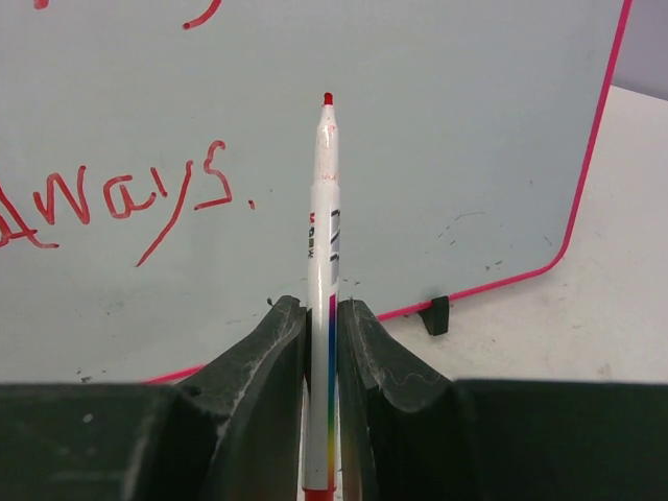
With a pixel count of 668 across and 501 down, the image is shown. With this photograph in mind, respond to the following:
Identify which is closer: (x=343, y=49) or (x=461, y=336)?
(x=343, y=49)

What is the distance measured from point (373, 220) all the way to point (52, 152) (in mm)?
179

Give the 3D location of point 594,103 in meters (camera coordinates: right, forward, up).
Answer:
(0.176, 0.305, 0.099)

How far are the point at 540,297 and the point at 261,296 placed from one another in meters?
0.245

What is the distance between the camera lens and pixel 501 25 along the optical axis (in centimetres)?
25.4

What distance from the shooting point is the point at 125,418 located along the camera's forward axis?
30 mm

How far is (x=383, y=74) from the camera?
245mm

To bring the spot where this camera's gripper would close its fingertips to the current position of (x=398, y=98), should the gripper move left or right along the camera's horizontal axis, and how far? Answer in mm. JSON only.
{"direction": "right", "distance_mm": 41}

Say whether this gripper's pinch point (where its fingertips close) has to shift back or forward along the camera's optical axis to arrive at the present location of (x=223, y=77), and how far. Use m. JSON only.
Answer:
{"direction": "forward", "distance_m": 0.069}

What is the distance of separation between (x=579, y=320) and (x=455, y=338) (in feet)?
0.376

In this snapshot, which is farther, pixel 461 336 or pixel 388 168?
pixel 461 336

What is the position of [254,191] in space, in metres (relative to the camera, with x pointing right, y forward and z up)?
(-0.045, 0.254, 0.033)

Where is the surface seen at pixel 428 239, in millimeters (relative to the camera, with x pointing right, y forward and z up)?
(66, 316, 8)

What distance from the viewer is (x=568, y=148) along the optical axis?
31.8 cm

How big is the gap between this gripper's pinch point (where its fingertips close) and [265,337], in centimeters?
5.0

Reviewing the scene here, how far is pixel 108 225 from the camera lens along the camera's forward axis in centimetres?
23.5

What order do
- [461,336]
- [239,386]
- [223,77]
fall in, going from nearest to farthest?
[239,386], [223,77], [461,336]

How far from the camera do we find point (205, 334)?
290 millimetres

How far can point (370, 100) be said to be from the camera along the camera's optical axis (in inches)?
9.87

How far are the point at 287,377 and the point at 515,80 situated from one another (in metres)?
0.258

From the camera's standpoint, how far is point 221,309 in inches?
11.24

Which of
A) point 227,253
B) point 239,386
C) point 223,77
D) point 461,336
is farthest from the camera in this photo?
point 461,336

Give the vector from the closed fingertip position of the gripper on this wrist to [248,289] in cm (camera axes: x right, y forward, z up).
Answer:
(-4.9, 13.6, -0.7)

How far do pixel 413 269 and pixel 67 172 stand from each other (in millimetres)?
221

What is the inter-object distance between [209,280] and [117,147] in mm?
92

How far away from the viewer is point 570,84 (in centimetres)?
29.1
